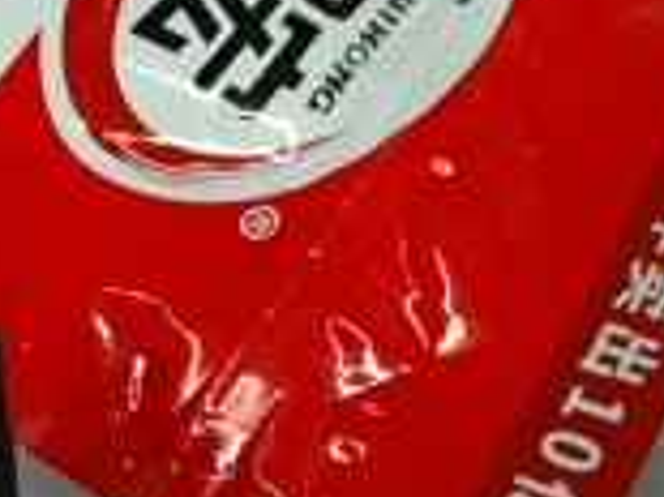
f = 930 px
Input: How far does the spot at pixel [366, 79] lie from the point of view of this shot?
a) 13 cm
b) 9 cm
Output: a
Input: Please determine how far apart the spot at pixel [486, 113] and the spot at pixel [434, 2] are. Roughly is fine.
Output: 2 cm
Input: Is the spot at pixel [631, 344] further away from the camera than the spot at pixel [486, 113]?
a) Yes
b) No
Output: b
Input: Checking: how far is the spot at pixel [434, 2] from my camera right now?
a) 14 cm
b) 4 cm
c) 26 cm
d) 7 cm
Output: a
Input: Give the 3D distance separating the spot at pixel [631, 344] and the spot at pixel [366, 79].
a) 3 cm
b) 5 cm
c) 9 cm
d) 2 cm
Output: b
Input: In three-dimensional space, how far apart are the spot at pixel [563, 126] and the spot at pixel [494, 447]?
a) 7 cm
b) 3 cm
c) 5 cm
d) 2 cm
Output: c
